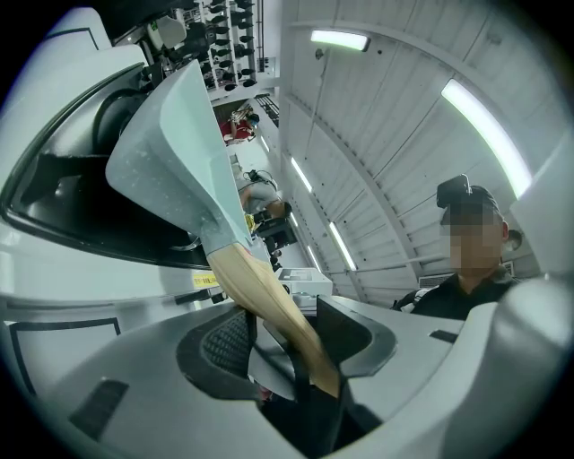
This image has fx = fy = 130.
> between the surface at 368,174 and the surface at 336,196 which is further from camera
the surface at 336,196
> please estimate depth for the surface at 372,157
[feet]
approximately 6.0 ft
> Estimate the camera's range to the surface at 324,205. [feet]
approximately 12.7 ft
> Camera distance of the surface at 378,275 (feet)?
approximately 8.6 ft
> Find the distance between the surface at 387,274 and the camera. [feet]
approximately 7.7 ft
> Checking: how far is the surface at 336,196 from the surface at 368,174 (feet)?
approximately 3.8 ft
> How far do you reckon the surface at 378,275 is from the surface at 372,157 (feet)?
approximately 8.1 ft
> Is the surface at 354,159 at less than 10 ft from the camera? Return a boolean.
true
